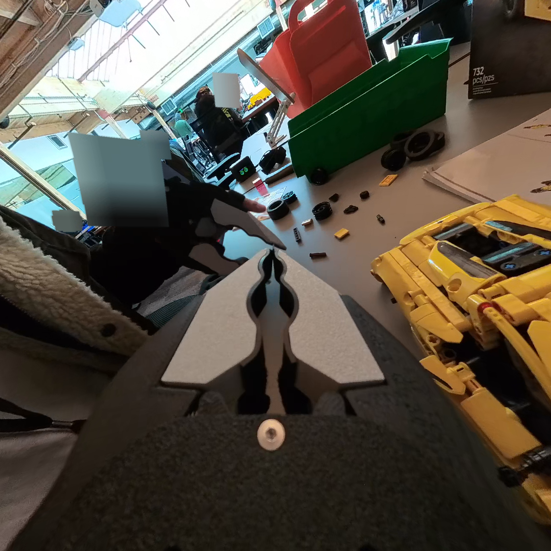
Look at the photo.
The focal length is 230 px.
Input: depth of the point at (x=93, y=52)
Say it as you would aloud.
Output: four thousand two hundred thirty millimetres
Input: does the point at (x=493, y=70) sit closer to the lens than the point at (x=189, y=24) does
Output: yes
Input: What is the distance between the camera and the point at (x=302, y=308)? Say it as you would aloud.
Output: eighty-nine millimetres
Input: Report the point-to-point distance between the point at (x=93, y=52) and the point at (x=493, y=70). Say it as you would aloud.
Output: six thousand five hundred forty-one millimetres
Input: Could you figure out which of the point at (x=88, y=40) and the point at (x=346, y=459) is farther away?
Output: the point at (x=88, y=40)
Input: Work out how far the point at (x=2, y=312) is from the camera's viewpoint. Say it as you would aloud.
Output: two hundred twenty-six millimetres
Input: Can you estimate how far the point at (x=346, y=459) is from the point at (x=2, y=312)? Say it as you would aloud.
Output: three hundred thirty-three millimetres
